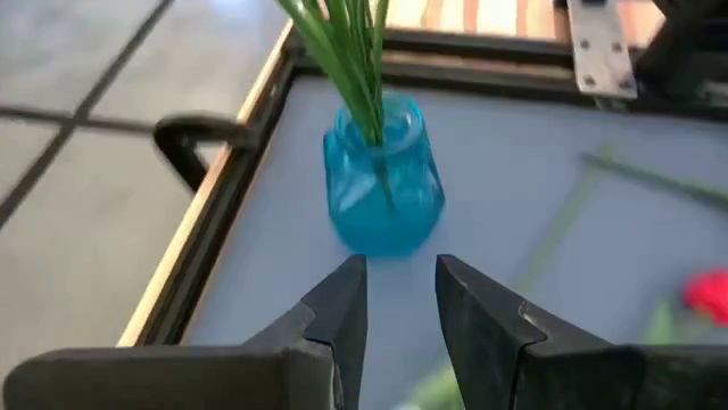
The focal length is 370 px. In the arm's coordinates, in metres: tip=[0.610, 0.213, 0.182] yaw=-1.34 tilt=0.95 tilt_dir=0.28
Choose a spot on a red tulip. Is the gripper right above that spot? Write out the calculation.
Red tulip: at (706, 289)
Spot straight below the gripper: (400, 375)
Offset right in the image ~ 0.200 m
Offset up in the image ~ 0.046 m
Image right, in the arm's axes = (cos(yaw), sin(yaw)) = (cos(-1.34), sin(-1.34)) = (0.229, -0.973)
Image up, in the arm's axes = (-sin(yaw), cos(yaw)) = (0.973, 0.229)
Move = offset right * image right + offset up * image up = 0.200 * (0.229, -0.973) + 0.046 * (0.973, 0.229) = (0.091, -0.184) m
Goal = tip + move = (0.610, 0.213) + (0.091, -0.184) = (0.701, 0.029) m
Length of the move = sqrt(0.091**2 + (-0.184)**2) = 0.205 m
Lined up (within 0.02 m)? 0.205 >= 0.02, so no
